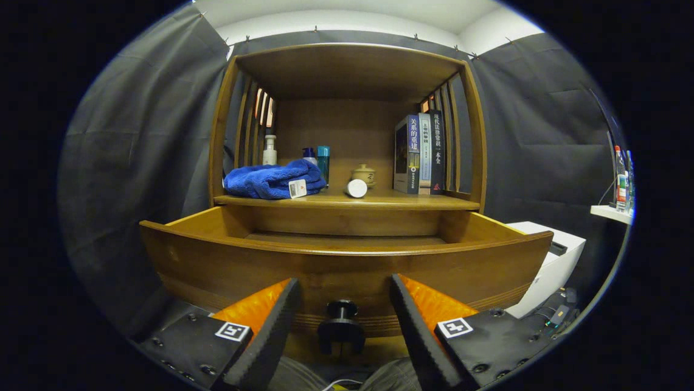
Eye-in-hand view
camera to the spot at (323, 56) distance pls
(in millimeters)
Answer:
That's 383 mm.
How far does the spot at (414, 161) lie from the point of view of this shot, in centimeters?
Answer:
Roughly 52.8 cm.
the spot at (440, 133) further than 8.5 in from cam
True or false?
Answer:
True.
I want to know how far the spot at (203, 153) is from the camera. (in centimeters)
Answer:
About 101.8 cm from the camera.
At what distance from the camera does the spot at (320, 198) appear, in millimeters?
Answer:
It's about 388 mm away.
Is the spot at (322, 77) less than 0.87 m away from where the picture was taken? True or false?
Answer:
True.
